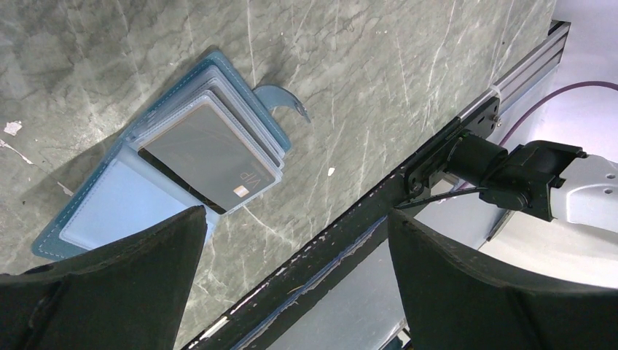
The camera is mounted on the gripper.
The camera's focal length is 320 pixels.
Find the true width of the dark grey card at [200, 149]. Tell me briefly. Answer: The width across the dark grey card at [200, 149] works out to 1.9 inches.
